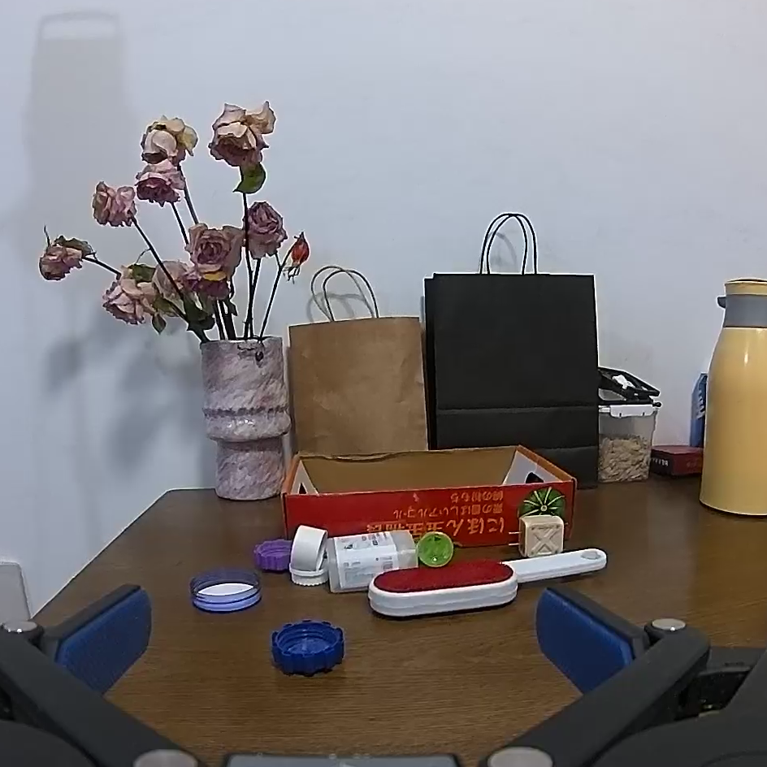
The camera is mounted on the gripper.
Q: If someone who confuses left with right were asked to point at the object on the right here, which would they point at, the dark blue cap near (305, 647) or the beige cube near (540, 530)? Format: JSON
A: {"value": "the dark blue cap"}
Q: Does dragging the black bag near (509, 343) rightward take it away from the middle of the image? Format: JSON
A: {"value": "yes"}
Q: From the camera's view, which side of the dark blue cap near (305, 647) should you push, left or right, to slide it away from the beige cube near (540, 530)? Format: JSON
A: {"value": "right"}
